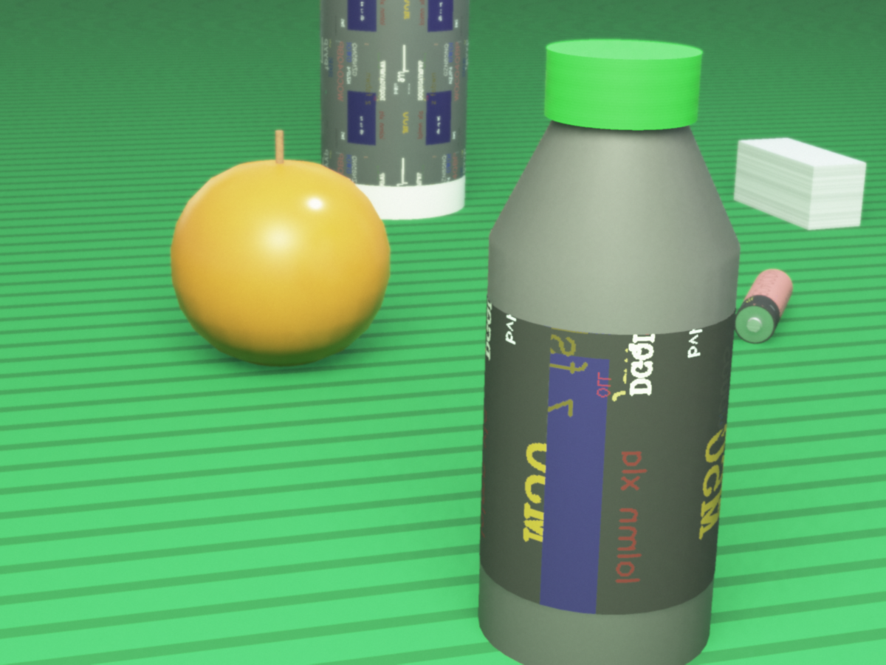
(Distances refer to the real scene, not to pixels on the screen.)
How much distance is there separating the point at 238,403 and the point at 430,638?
15.4cm

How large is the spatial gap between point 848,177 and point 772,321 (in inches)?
7.60

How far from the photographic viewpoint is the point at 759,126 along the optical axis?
3.116 ft

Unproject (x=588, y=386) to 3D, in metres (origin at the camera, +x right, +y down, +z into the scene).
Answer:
(0.028, 0.010, 0.292)

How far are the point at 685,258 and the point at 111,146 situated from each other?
61.1cm

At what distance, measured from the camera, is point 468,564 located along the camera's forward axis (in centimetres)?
36.0

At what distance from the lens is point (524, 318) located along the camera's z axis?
29.6cm

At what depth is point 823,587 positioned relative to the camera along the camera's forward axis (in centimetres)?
35.2

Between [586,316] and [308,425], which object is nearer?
[586,316]

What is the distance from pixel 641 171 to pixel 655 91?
0.59 inches

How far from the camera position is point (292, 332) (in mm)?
467

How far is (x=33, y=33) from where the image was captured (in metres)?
1.339

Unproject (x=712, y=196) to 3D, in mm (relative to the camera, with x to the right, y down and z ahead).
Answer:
(52, -26, 297)

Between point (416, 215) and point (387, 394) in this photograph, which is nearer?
point (387, 394)

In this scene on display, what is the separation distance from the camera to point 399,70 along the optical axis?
674 millimetres

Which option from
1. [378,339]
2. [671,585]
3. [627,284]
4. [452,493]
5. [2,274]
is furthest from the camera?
[2,274]

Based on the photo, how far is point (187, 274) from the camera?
470mm
